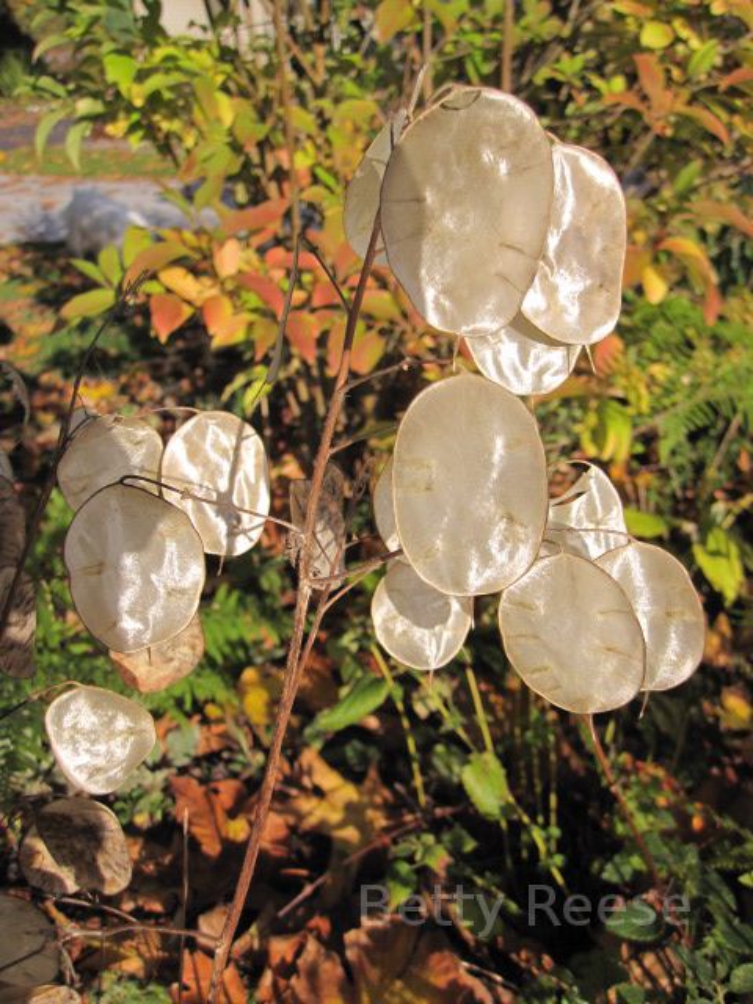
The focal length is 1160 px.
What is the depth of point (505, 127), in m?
0.20
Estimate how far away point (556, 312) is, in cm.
22.0
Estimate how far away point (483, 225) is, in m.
0.20
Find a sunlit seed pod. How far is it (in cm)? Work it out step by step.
Pixel: (469, 207)
Edge pixels: (457, 333), (482, 88)
Apparent span = √((482 − 457)² + (333 − 88)²) = 246 px
Physical span ≈ 4.2 cm
Depth = focal length × physical span ÷ apparent span = 1160 × 4.2 ÷ 246 = 19.8 cm
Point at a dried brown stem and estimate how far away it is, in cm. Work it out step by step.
Pixel: (294, 643)
Edge pixels: (215, 996), (278, 0)
Apparent span = √((278 − 215)² + (996 − 0)²) = 998 px
Physical span ≈ 22.6 cm
Depth = focal length × physical span ÷ apparent span = 1160 × 22.6 ÷ 998 = 26.3 cm
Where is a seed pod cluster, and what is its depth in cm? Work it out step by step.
Pixel: (477, 440)
Edge pixels: (463, 87), (557, 703)
Apparent span = √((557 − 463)² + (703 − 87)²) = 623 px
Physical span ≈ 11.6 cm
Depth = focal length × physical span ÷ apparent span = 1160 × 11.6 ÷ 623 = 21.6 cm
